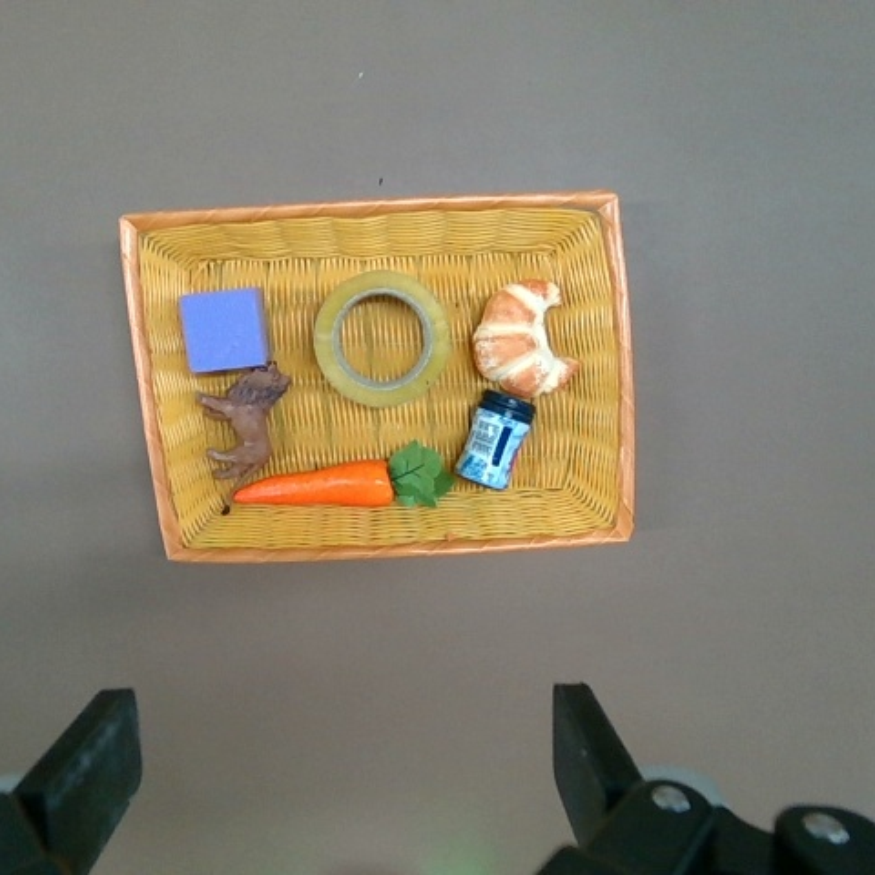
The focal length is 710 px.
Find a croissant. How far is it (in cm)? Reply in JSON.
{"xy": [513, 354], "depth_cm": 58.1}
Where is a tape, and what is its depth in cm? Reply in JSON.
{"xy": [380, 283], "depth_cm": 59.5}
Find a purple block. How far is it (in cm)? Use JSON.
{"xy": [226, 332], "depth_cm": 55.4}
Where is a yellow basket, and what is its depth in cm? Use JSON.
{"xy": [469, 247], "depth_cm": 60.0}
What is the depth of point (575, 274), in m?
0.593
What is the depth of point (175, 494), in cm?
58.4
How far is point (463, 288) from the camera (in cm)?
61.6
